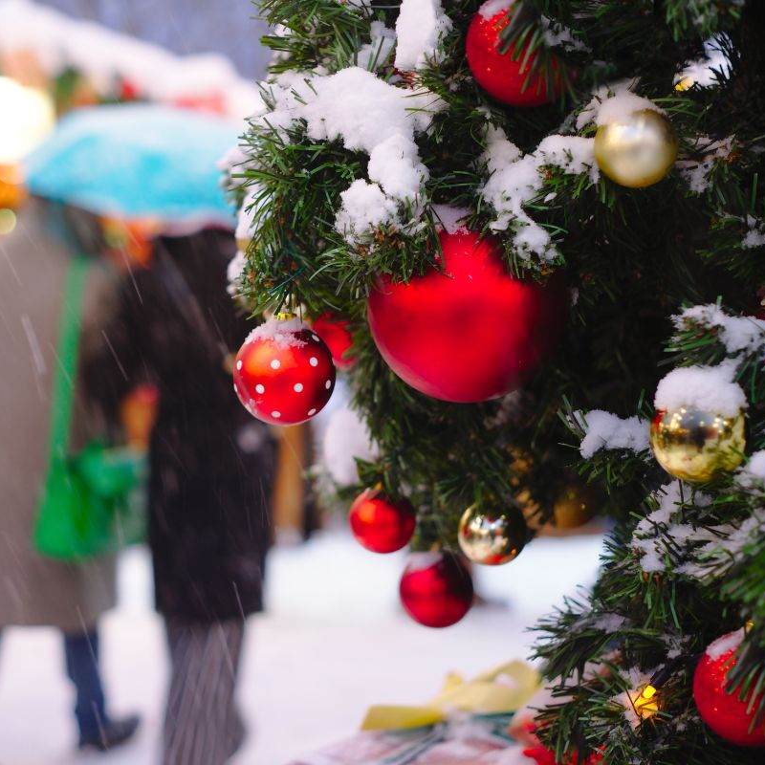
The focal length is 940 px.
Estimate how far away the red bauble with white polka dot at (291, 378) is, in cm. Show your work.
Opposite edges: (291, 316), (291, 426)
True size ~ 11.5 cm
Size in pixels = 426 - 316 = 110 px
Distance = focal length * true size / size in pixels = 940 * 11.5 / 110 = 98.3 cm
